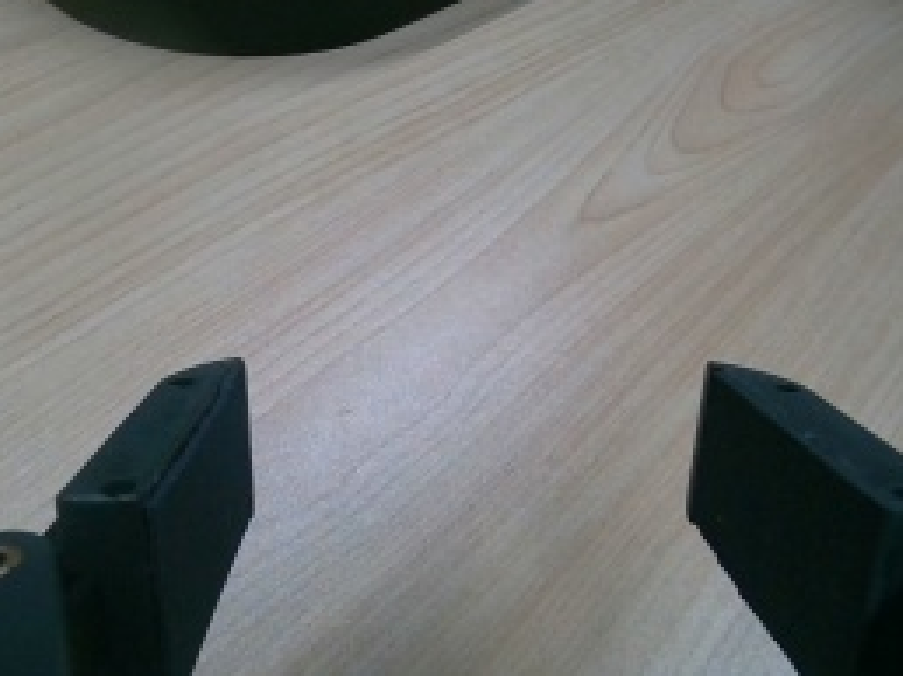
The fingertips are 3.3 cm off the table.
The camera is 12.6 cm above the table.
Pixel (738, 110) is 0.0 cm above the table.
